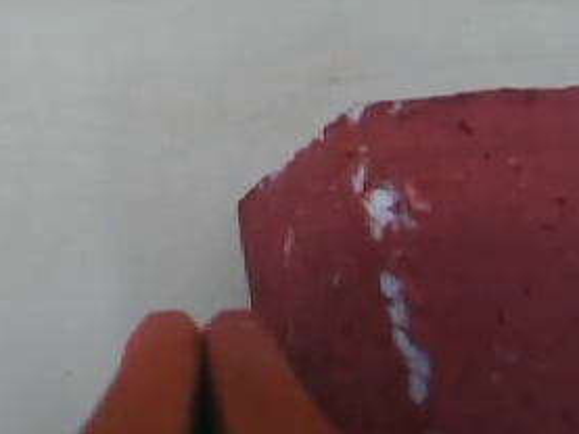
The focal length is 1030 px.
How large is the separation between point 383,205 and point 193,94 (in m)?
0.08

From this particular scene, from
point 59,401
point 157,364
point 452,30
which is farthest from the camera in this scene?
point 452,30

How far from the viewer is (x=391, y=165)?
0.11 m

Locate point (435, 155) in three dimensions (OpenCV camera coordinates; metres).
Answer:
(0.016, -0.007, 0.112)

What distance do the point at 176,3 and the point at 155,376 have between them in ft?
0.34

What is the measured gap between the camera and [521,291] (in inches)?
4.32

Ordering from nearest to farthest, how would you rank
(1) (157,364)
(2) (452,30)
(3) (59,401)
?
(1) (157,364) < (3) (59,401) < (2) (452,30)

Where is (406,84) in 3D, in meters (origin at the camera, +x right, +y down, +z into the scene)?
(0.022, -0.026, 0.199)

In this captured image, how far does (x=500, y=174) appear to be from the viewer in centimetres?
11.3

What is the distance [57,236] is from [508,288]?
82 mm

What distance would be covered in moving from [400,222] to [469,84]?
0.332 ft

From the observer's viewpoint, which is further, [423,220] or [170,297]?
[170,297]

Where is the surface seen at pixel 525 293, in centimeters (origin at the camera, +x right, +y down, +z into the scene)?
(2.4, 0.8, 11.0)

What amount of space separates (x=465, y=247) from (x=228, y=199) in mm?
75

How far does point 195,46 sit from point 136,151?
24mm

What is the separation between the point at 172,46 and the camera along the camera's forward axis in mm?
183

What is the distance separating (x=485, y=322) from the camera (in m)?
0.11

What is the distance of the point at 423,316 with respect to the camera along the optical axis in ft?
0.35

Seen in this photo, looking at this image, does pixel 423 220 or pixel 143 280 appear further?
pixel 143 280

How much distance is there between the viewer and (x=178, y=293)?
17.1cm

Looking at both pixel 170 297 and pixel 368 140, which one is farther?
pixel 170 297

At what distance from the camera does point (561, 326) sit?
0.11m

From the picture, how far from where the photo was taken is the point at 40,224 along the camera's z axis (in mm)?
165
